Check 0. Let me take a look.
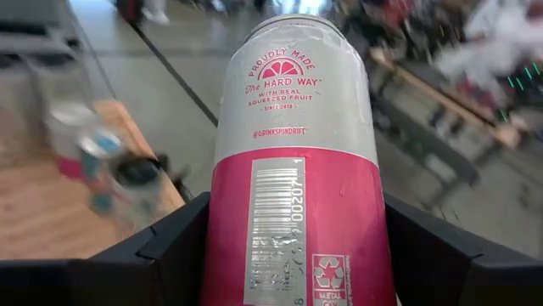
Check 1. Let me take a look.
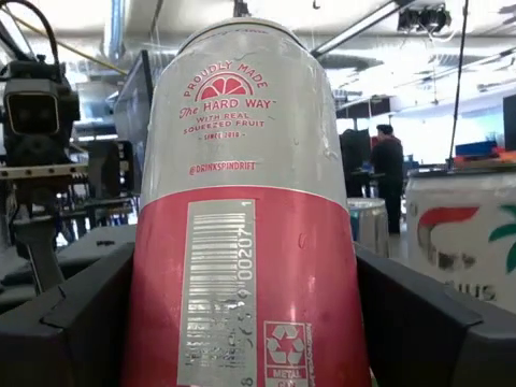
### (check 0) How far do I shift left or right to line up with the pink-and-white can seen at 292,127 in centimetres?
left by 0.3

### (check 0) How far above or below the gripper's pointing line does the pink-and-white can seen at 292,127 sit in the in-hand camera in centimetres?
up by 3.3

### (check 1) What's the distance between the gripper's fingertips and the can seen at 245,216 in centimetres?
3.1

